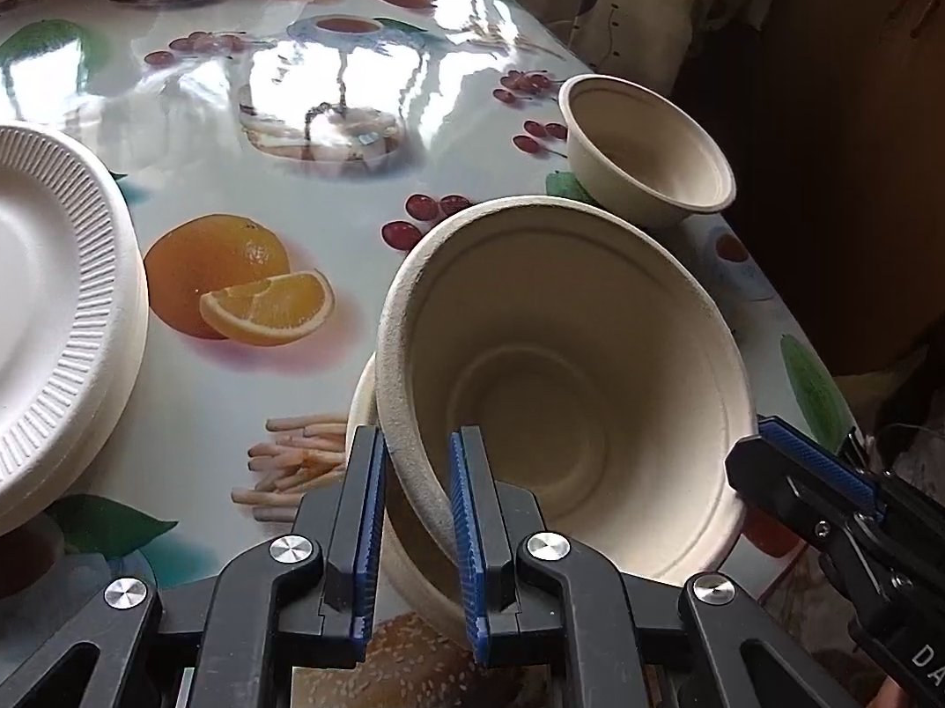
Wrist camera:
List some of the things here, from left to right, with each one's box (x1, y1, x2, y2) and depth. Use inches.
orange fruit: [144, 214, 290, 339], 8.7 in
orange fruit: [200, 270, 334, 347], 8.6 in

